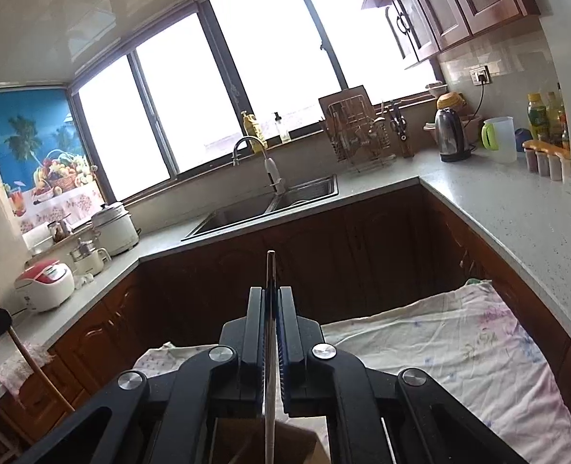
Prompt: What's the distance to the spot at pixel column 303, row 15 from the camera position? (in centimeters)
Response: I'd say 150.1 cm.

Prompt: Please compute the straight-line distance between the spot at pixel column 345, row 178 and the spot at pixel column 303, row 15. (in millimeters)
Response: I get 1123 mm.

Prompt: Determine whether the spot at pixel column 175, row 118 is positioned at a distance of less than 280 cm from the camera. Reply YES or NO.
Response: YES

